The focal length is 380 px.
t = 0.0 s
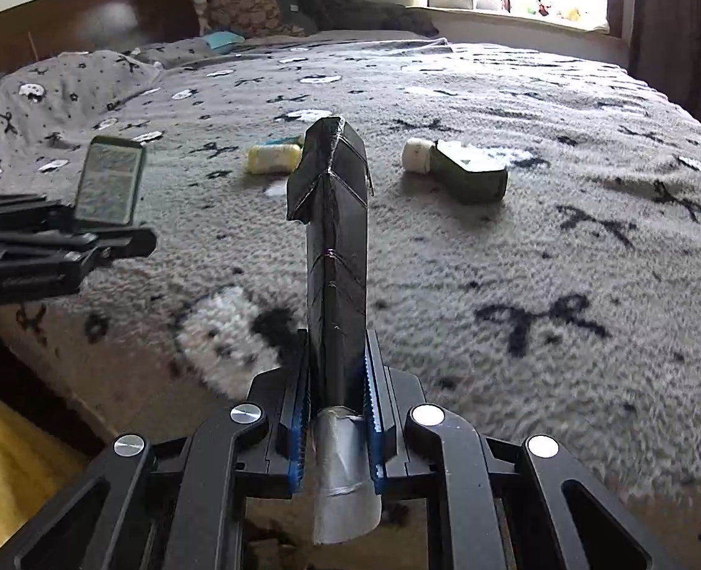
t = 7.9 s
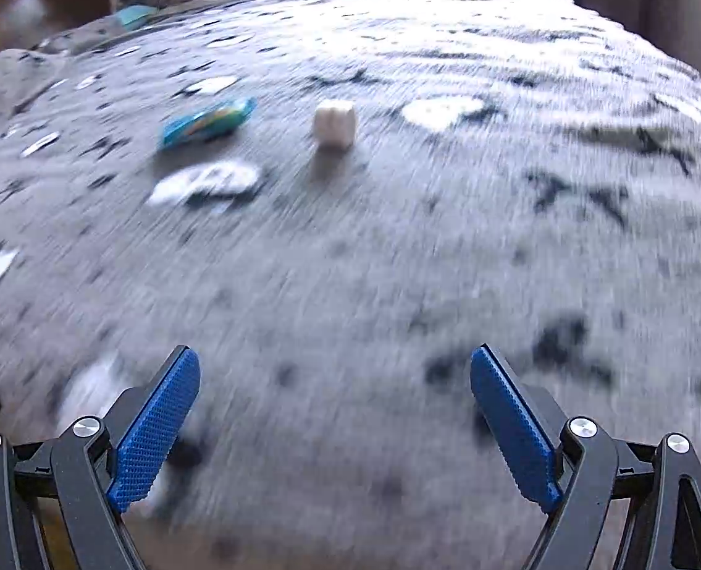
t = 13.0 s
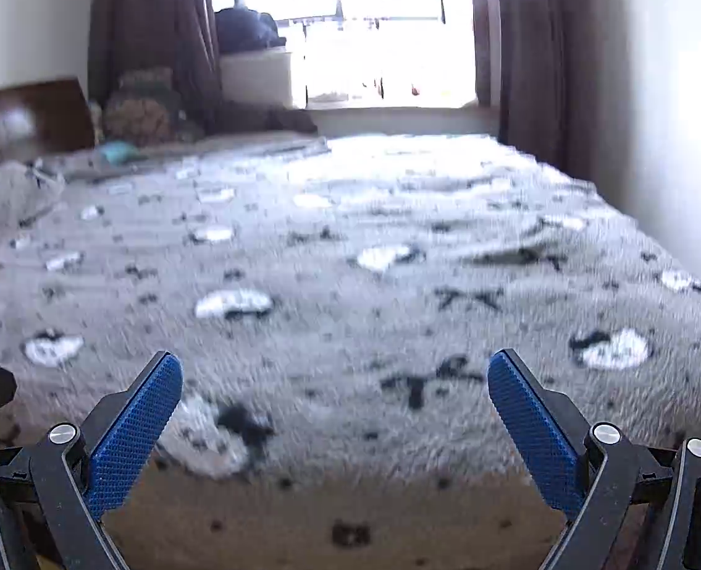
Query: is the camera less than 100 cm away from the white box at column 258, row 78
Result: no
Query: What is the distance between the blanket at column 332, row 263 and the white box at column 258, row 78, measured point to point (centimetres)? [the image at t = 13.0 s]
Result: 158.9
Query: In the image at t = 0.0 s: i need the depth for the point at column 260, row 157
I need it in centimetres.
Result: 37.6
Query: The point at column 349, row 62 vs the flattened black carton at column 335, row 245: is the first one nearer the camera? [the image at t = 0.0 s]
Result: no
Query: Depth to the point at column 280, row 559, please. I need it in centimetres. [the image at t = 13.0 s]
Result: 22.8
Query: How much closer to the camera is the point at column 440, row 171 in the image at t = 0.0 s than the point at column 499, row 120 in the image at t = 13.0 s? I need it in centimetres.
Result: 131.1
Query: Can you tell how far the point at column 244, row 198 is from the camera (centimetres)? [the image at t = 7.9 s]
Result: 24.7
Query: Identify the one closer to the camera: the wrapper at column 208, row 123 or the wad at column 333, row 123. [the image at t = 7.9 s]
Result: wad
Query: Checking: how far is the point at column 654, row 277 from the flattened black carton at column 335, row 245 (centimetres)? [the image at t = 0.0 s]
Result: 26.7
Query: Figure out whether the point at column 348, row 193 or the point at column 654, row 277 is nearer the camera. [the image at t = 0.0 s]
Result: point at column 348, row 193
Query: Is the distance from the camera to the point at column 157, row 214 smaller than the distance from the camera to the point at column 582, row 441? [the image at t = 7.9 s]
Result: no
